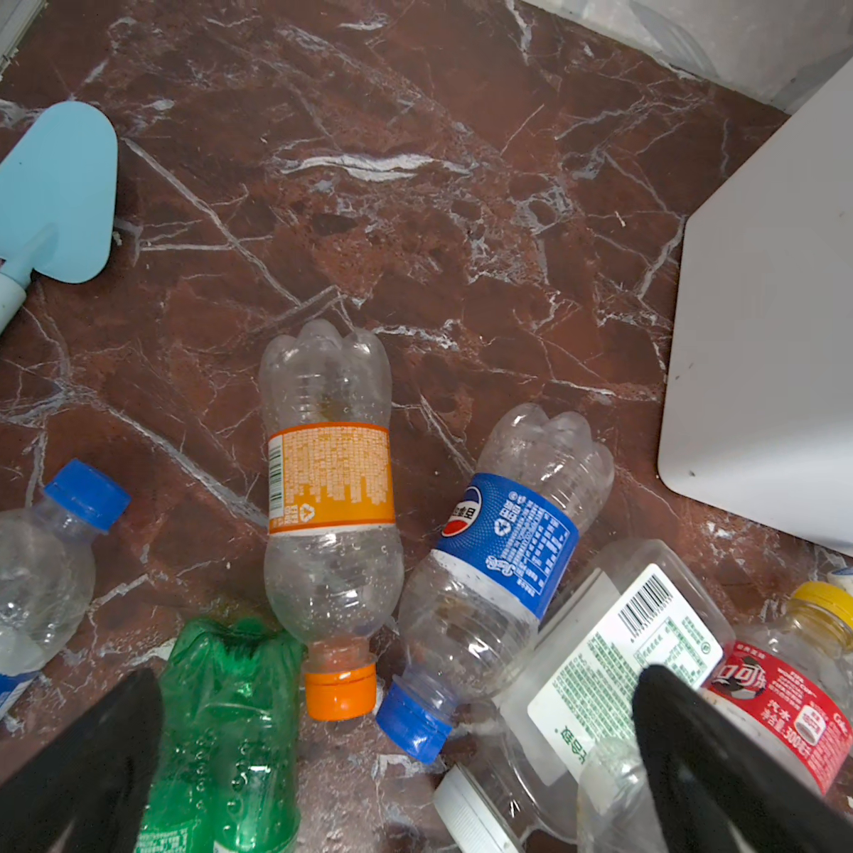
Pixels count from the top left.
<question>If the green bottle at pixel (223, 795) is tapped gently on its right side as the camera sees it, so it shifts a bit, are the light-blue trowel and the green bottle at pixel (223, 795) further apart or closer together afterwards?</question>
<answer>Closer together.</answer>
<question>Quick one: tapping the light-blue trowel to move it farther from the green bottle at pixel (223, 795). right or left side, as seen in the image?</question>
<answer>Right.</answer>
